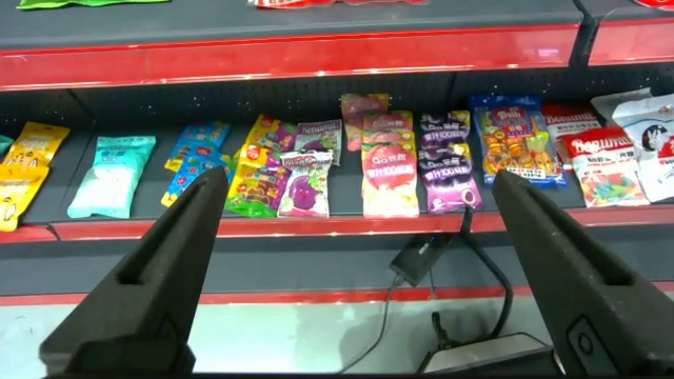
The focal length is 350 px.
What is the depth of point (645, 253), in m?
1.040
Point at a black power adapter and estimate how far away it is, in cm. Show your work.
Location: (415, 259)
Endpoints: (408, 242), (434, 262)
Apparent size = √((434 - 408)² + (262 - 242)²) = 33 px
Actual size ≈ 9.5 cm
Distance from the camera = focal length · actual size / apparent size = 350 · 9.5 / 33 = 100.8 cm
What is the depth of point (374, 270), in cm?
104.0
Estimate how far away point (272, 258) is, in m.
1.063
